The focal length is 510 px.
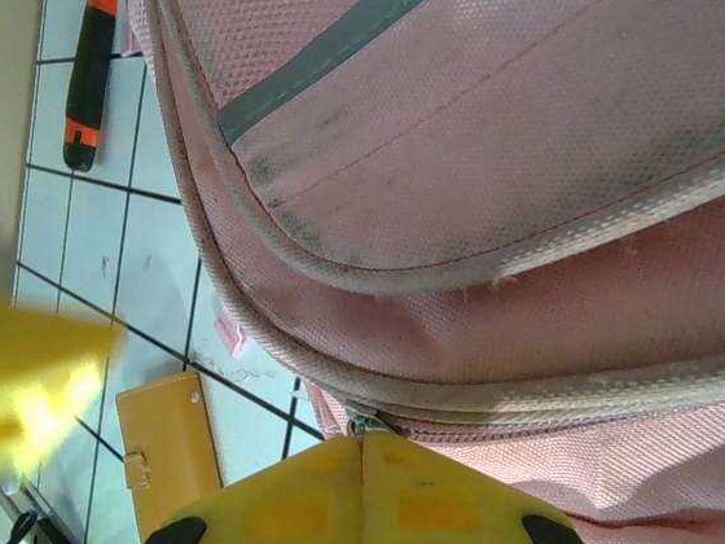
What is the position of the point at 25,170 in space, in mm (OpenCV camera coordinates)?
(-341, -103, 503)

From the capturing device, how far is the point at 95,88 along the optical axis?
1.280 ft

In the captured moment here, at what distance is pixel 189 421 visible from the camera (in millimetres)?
305

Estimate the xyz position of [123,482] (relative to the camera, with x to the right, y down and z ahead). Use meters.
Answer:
(-0.180, 0.159, 0.378)

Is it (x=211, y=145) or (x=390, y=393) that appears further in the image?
(x=211, y=145)

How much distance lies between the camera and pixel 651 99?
85 mm

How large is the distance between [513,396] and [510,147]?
0.045 meters

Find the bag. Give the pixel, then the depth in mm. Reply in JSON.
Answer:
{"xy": [517, 153], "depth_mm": 94}

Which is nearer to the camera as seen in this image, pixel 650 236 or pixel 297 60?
pixel 650 236

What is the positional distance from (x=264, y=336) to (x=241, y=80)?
5.7 cm

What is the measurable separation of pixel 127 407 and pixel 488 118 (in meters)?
0.321

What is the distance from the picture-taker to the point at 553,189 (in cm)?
9.0

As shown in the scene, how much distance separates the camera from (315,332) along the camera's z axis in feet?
0.336

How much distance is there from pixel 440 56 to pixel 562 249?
4.6 cm

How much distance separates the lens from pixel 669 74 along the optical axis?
0.276 ft

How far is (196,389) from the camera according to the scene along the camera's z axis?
0.312 meters

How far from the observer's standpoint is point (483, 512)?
6.4 cm

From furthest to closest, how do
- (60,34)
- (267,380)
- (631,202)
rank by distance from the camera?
(60,34) > (267,380) > (631,202)
